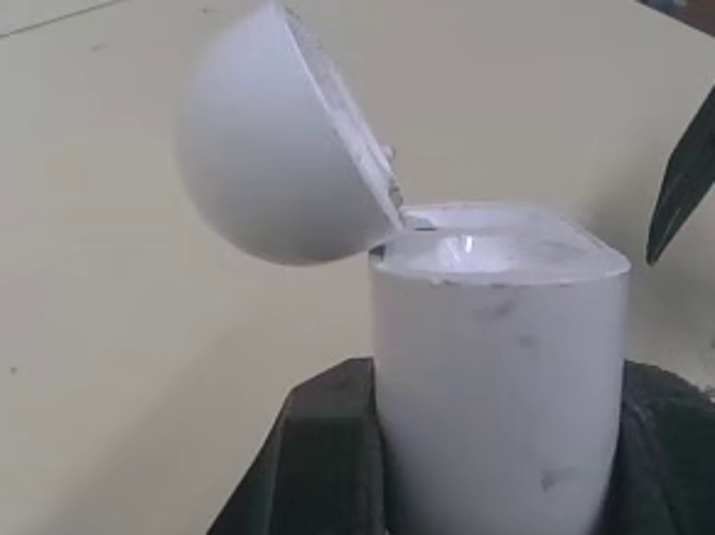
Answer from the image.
**distance from camera to the spot at pixel [229, 175] in millimeters? Leave out the unit.**
78

**camera to the earbud case at [492, 408] distance pls
(in millimeters) Leave out the unit. If it isn't there, say "not visible".**
72

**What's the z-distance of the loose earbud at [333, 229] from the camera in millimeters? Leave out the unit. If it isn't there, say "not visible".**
not visible

**distance from camera to the spot at pixel [217, 52] in millimeters? Leave out the unit.**
77

